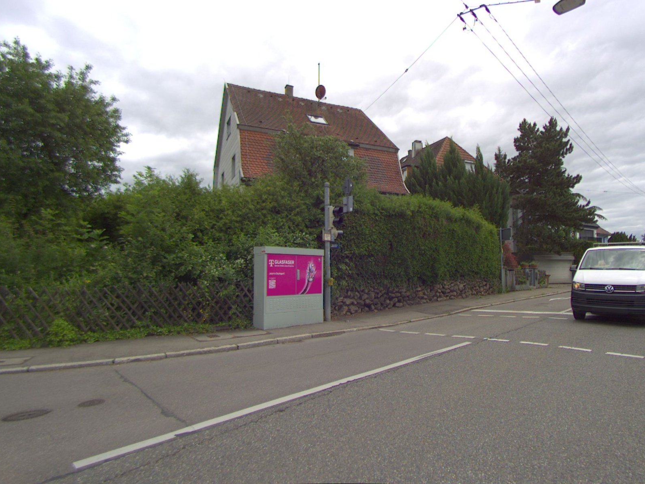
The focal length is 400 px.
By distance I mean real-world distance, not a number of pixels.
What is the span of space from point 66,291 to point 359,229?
7.59 m

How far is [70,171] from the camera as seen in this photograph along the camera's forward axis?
39.2 ft

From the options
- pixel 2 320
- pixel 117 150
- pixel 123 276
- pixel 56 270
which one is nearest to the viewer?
pixel 2 320

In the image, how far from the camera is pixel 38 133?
36.8 feet

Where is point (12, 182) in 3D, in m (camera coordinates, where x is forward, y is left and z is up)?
(10.78, 8.00, 1.47)

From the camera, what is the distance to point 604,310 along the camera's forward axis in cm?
1072

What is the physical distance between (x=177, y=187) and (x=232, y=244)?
3.02 meters

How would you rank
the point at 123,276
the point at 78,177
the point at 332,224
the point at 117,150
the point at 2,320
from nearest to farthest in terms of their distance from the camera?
the point at 2,320 < the point at 123,276 < the point at 332,224 < the point at 117,150 < the point at 78,177

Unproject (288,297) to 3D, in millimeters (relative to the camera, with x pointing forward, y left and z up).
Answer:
(9998, 841, -1330)

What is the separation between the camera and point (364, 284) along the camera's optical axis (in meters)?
13.0

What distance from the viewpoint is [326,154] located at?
12.6m

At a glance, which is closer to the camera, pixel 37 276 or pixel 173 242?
pixel 37 276

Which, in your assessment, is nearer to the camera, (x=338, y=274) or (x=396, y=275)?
(x=338, y=274)

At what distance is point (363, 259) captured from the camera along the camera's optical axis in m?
12.6

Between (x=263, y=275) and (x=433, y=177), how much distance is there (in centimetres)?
1767

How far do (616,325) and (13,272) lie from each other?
42.8ft

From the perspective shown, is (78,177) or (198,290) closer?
(198,290)

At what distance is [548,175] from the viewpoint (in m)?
31.0

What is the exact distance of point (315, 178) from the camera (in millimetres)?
12070

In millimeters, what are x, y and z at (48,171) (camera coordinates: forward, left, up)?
(10850, 7144, 1778)

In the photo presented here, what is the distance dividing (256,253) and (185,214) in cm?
307

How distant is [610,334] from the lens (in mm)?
7375

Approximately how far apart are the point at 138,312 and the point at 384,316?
250 inches
